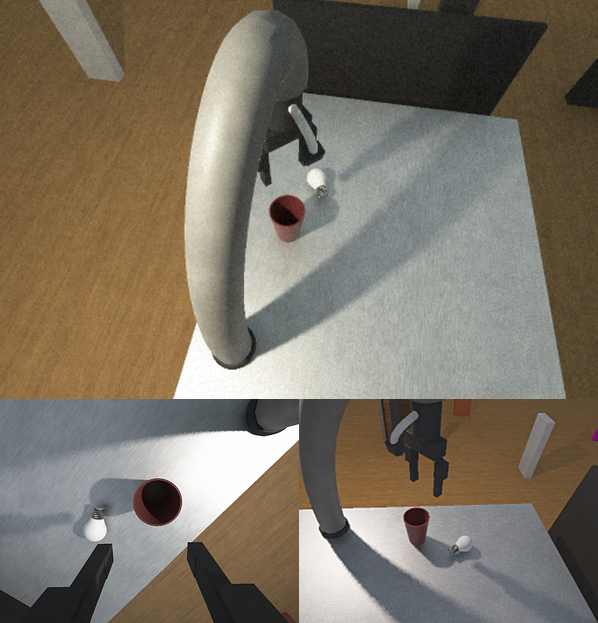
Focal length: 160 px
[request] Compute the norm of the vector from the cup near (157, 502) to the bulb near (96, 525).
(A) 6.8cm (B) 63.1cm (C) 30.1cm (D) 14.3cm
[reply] D
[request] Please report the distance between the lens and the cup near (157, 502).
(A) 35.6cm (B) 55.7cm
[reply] A
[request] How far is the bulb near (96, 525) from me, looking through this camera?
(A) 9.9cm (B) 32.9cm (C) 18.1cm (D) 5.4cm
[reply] B
